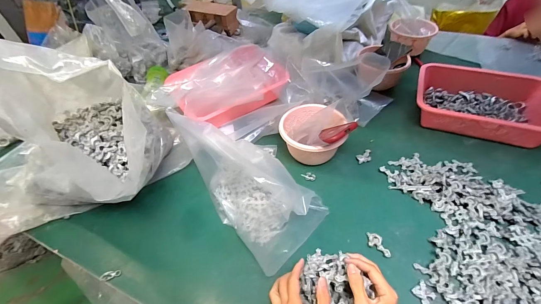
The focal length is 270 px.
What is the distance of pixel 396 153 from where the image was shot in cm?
64.5

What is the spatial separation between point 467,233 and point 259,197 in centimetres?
38.0

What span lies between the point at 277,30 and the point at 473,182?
2.233 feet

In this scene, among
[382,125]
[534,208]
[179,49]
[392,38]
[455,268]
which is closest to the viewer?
[455,268]

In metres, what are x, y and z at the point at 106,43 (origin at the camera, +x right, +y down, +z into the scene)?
(-0.482, -0.319, 0.788)

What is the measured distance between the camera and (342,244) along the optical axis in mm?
494

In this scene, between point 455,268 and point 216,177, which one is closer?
point 455,268

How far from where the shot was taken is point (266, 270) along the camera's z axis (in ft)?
1.321

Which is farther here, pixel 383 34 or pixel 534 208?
pixel 383 34

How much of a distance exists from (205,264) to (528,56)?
123.1 cm

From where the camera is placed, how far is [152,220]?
55.3cm

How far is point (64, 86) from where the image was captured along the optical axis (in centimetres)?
64.7

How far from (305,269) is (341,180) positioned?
233mm

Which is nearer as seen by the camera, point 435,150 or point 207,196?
point 207,196

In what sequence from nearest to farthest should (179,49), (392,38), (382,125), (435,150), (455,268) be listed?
1. (455,268)
2. (435,150)
3. (382,125)
4. (179,49)
5. (392,38)

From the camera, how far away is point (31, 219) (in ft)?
1.766

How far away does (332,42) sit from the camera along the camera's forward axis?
79.0 centimetres

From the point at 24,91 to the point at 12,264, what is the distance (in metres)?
1.210

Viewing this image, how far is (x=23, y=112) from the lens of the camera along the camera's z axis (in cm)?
40.6

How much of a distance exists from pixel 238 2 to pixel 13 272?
1560 mm

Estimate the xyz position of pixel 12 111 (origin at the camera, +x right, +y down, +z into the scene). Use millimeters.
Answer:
(-365, -58, 380)

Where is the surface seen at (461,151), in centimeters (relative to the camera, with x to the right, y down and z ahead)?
(46.2, -0.1, 64.8)

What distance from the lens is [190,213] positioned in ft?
1.835
